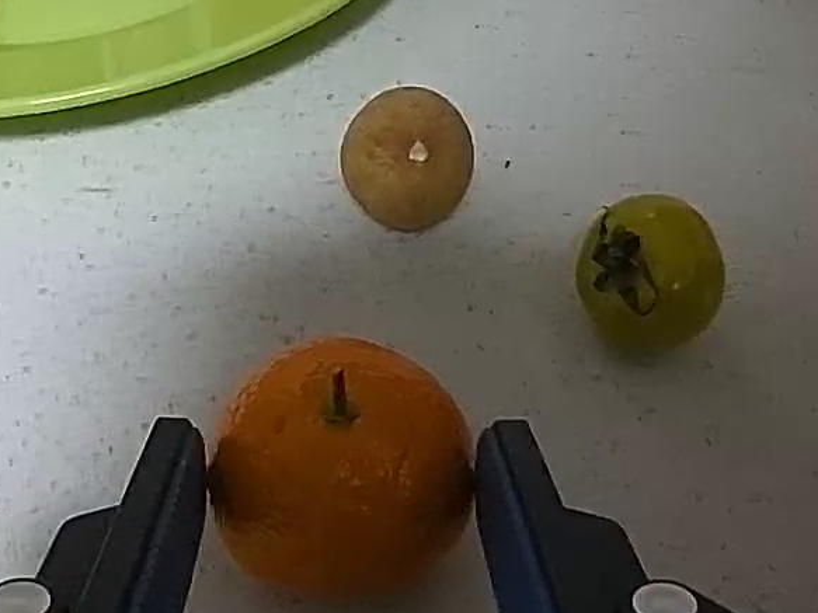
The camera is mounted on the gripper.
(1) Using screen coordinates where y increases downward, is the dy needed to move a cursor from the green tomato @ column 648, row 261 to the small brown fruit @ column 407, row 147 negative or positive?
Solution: negative
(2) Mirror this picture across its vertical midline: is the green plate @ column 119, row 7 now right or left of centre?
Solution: right
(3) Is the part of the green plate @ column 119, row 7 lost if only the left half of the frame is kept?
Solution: no
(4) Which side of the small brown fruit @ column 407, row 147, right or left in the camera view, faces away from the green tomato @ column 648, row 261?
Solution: left
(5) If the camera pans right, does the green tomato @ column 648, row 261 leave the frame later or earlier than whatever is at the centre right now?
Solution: later
